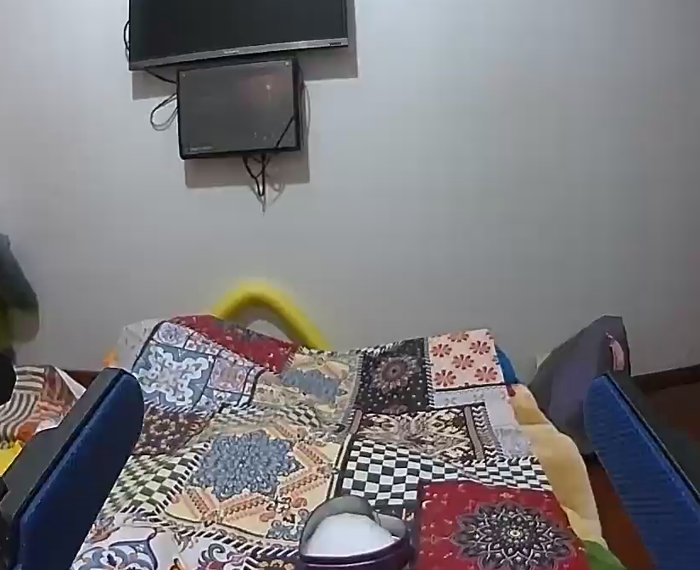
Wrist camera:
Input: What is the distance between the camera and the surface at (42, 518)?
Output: Estimated at 7.6 centimeters.
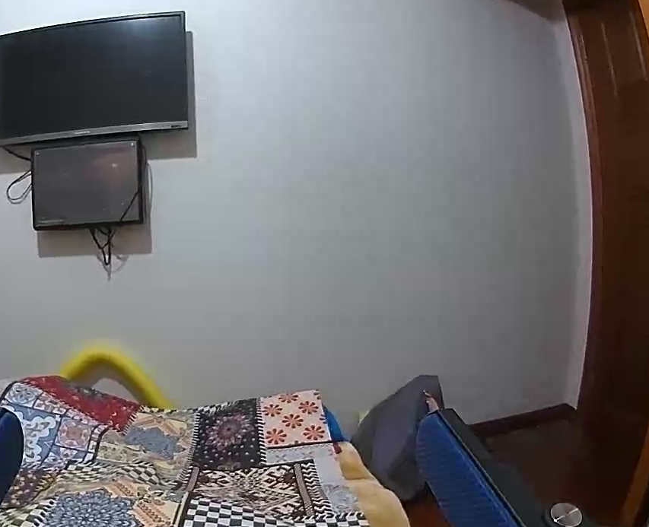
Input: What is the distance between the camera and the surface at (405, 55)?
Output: Estimated at 170.2 centimeters.
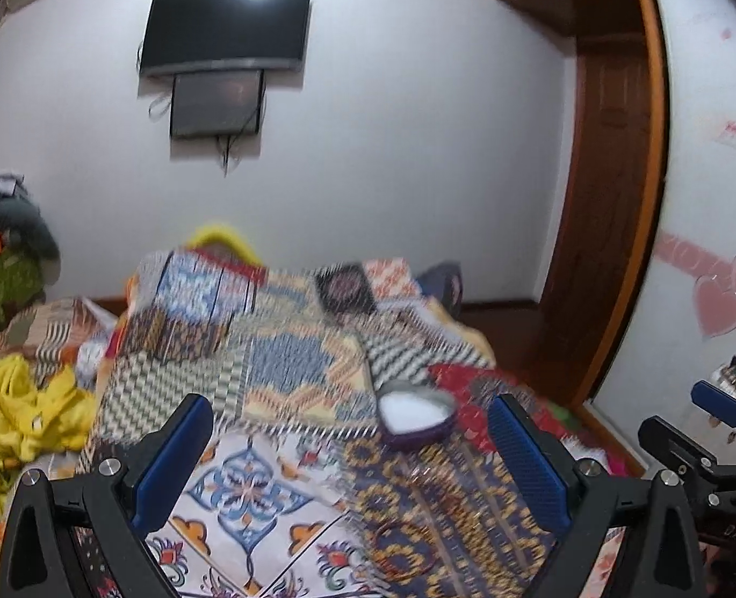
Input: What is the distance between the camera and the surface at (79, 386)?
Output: Estimated at 45.5 centimeters.
